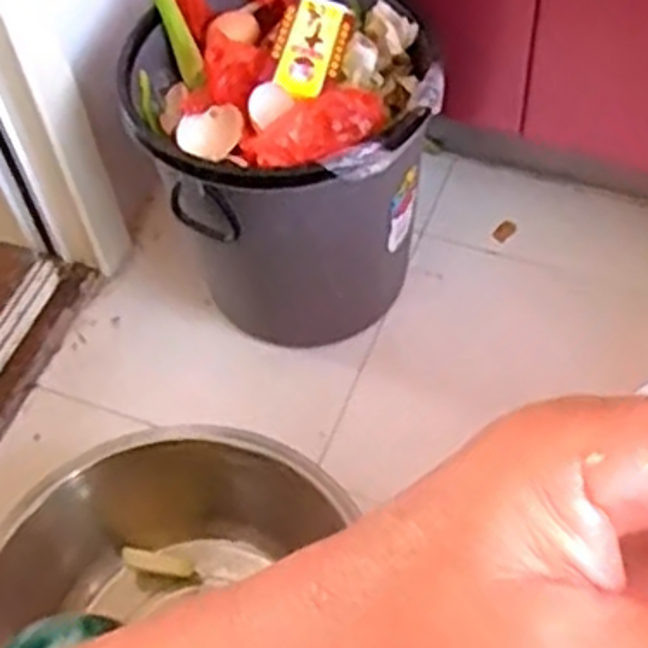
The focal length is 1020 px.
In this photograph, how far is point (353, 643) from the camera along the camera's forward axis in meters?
0.200

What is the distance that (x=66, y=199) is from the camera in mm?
1011

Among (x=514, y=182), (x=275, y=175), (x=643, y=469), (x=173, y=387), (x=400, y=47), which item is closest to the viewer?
(x=643, y=469)

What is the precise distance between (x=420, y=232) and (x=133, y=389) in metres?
0.337

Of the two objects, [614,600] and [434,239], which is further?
[434,239]

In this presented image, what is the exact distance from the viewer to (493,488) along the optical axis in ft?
0.647

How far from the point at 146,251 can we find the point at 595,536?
0.927 metres

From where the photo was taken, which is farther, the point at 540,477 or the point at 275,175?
the point at 275,175

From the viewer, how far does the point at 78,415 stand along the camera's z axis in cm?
99.0

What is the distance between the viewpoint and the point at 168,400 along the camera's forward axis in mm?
988

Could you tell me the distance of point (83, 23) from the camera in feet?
2.950

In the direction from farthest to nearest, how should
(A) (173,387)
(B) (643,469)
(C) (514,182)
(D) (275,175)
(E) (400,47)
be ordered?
(C) (514,182)
(A) (173,387)
(E) (400,47)
(D) (275,175)
(B) (643,469)

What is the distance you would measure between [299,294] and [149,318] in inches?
7.34

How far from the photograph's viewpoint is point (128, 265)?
1071 mm

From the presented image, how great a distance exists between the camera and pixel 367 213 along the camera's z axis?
867 mm

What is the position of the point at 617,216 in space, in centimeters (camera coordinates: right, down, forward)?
(31.2, -11.4, 107.6)

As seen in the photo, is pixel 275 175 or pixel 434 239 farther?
pixel 434 239

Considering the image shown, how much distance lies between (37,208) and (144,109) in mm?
215

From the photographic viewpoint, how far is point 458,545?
19.6 cm

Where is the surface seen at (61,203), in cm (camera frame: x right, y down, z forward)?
(-26.0, -12.0, 101.2)

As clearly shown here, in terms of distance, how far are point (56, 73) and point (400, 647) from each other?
2.625 feet

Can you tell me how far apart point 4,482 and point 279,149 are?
0.425m

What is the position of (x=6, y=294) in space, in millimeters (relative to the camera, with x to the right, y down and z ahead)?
(-325, -30, 1046)
